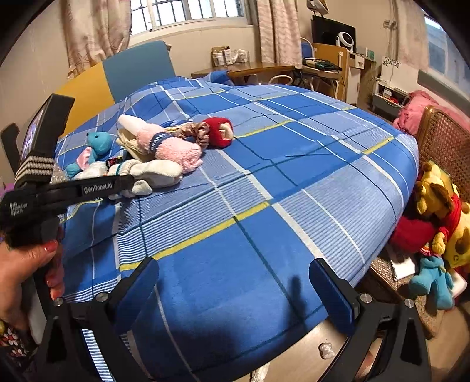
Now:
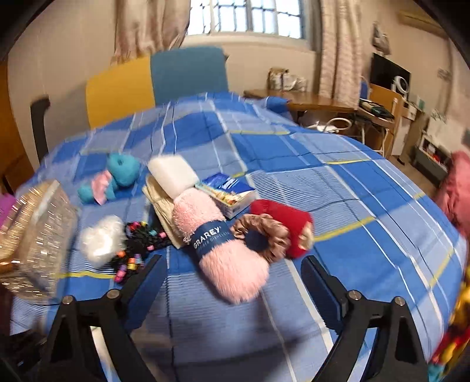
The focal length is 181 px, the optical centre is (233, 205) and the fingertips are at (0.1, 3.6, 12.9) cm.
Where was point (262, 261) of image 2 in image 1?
[194, 144]
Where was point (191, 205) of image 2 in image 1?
[147, 129]
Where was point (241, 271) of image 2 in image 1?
[178, 146]
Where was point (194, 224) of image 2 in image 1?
[150, 136]
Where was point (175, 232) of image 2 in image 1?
[141, 152]
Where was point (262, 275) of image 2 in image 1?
[194, 148]
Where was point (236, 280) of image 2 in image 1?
[176, 150]
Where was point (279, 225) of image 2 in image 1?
[202, 124]
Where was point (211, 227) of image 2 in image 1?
[160, 134]
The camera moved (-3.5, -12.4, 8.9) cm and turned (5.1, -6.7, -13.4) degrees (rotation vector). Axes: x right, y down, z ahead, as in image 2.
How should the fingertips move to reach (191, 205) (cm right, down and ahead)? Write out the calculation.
Same point in image 1: (147, 129)
Lens distortion: too large to triangulate
Depth by eye ≈ 18.3 cm
Right of the camera = (x − centre x) × depth ÷ focal length = (191 − 233) × 18.3 ÷ 181 = -4.2 cm
Down from the camera = (y − centre y) × depth ÷ focal length = (205 − 205) × 18.3 ÷ 181 = 0.0 cm
From the fingertips = (right, down, depth) − fingertips = (-4.2, 0.0, 18.3) − (0.1, 3.6, 12.9) = (-4.3, -3.6, 5.4) cm
Between the fingers? no
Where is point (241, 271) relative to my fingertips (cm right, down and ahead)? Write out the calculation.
Same point in image 1: (178, 146)
Lens distortion: too large to triangulate
Depth by eye ≈ 14.7 cm
Right of the camera ≈ 0.7 cm
Down from the camera ≈ 5.6 cm
From the fingertips = (right, down, depth) − fingertips = (0.7, 5.6, 14.7) − (0.1, 3.6, 12.9) = (0.6, 2.0, 1.8) cm
Between the fingers? no
